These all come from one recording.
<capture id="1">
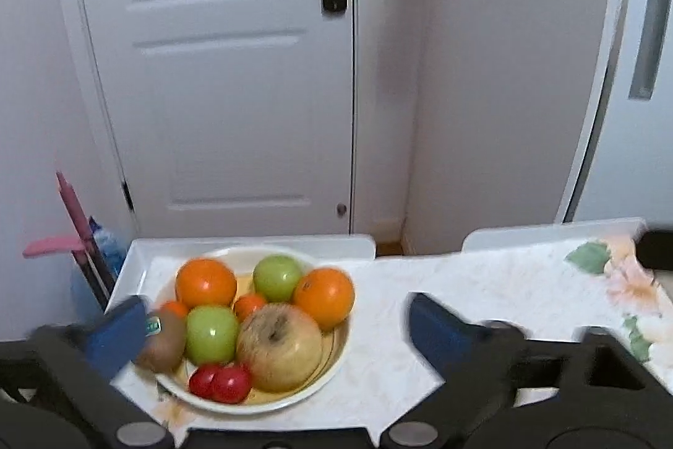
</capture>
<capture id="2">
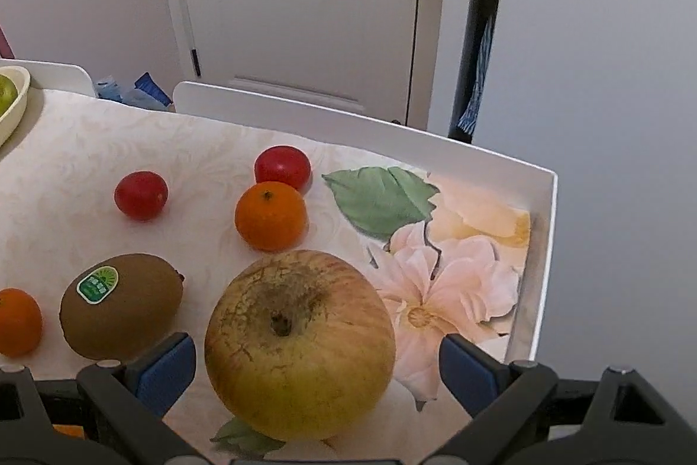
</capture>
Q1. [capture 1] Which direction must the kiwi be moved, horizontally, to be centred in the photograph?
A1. right

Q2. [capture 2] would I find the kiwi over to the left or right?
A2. left

